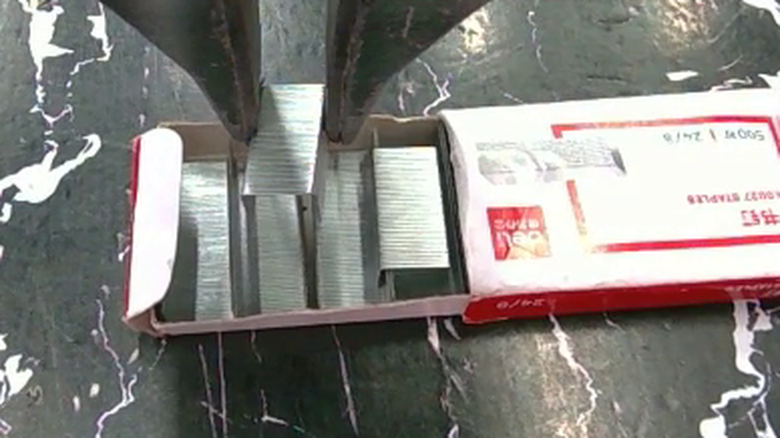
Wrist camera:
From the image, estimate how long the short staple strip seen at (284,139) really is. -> Approximately 2.1 cm
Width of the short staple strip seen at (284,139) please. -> Approximately 1.1 cm
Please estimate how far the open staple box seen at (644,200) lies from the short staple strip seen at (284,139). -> Approximately 6.5 cm
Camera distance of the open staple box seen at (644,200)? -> Approximately 13.8 cm
